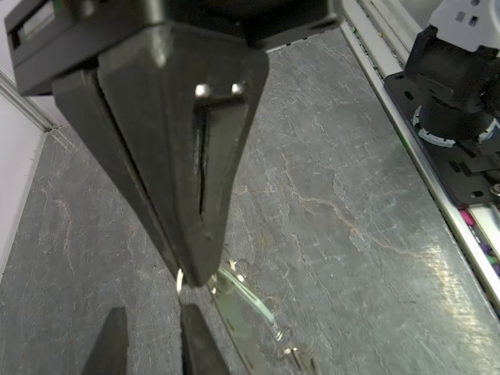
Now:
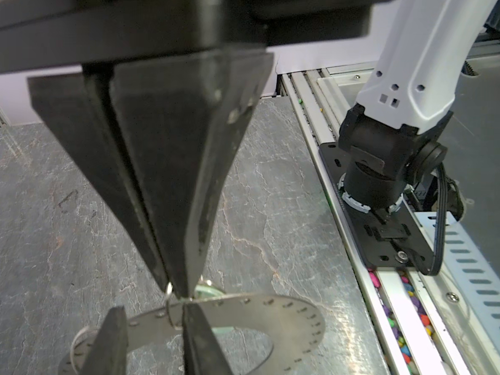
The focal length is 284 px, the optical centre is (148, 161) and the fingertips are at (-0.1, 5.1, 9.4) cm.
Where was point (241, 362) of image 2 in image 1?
[329, 316]
